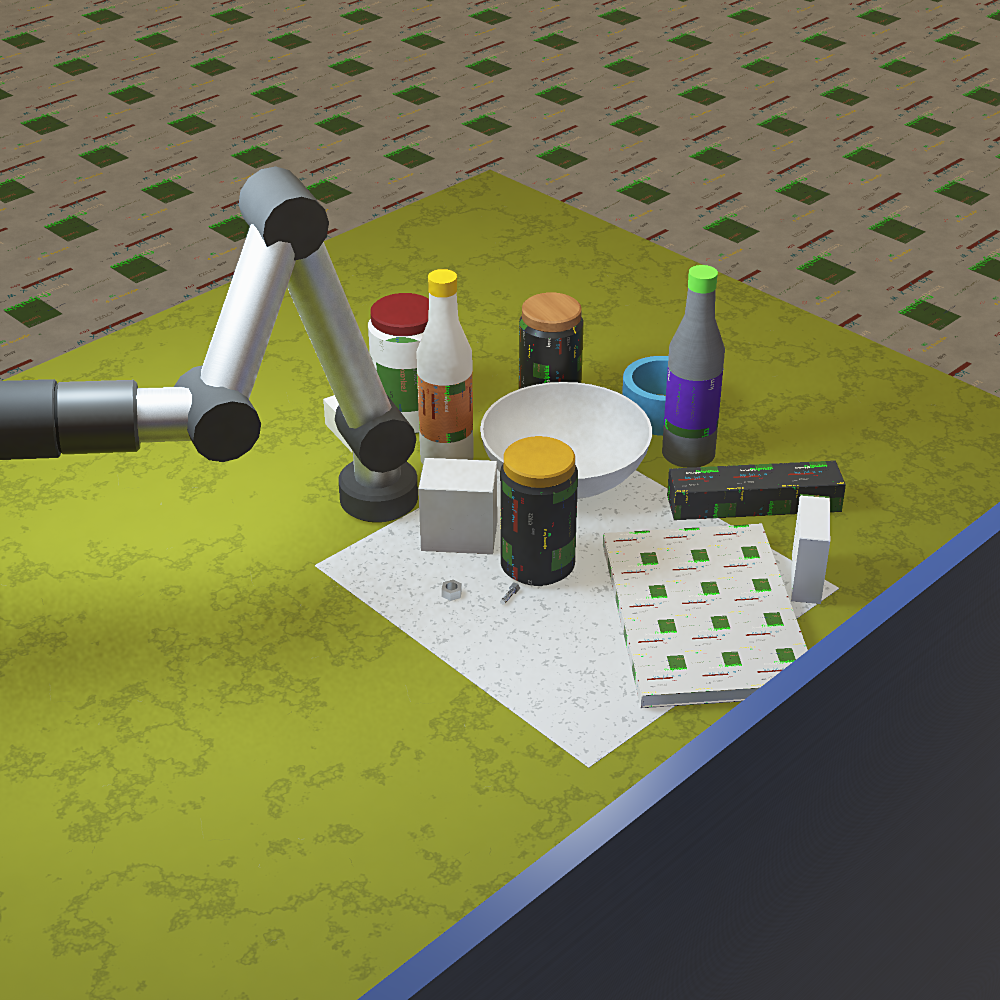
Depth to the jar near (x=550, y=340), please. (in centimetres)
187
Can you tell how far the box near (x=458, y=506) is from the camera? (in centimetres)
170
How much distance separates the camera from the bottle near (x=694, y=377)? (in centimetres)
179
Looking at this photo, what's the depth of the spot at (x=737, y=619)? (in centimetres)
163
Which is closer to the camera if you compare the bowl near (x=577, y=422) and the spot at (x=771, y=674)?
spot at (x=771, y=674)
please estimate depth for the spot at (x=211, y=298)
(in centimetres)
217
Could you check which is nearer to the camera, the spot at (x=499, y=120) or the spot at (x=466, y=540)?
spot at (x=466, y=540)
